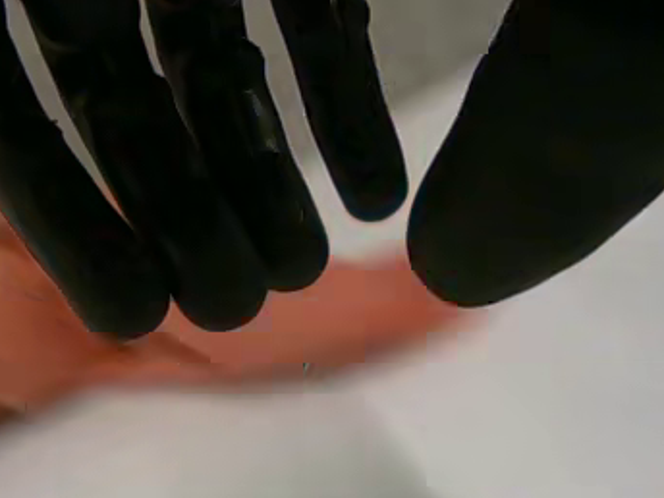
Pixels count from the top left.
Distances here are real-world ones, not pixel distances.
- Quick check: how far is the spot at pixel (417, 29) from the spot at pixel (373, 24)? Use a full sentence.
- The distance from the spot at pixel (417, 29) to the spot at pixel (373, 24) is 4.2 cm.
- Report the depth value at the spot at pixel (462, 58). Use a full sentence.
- From the viewpoint of this photo, the spot at pixel (462, 58) is 69.9 cm away.
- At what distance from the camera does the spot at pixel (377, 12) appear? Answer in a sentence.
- The camera's distance to the spot at pixel (377, 12) comes out to 65.9 cm.
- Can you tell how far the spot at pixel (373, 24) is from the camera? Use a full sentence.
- Along the camera's viewing axis, the spot at pixel (373, 24) is 66.1 cm out.
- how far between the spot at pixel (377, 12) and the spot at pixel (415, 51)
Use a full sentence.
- The straight-line distance between the spot at pixel (377, 12) and the spot at pixel (415, 51) is 4.7 cm.
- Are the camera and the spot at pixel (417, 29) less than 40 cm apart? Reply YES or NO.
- NO
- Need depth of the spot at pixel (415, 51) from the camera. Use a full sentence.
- From where the picture was taken, the spot at pixel (415, 51) is about 67.6 cm away.
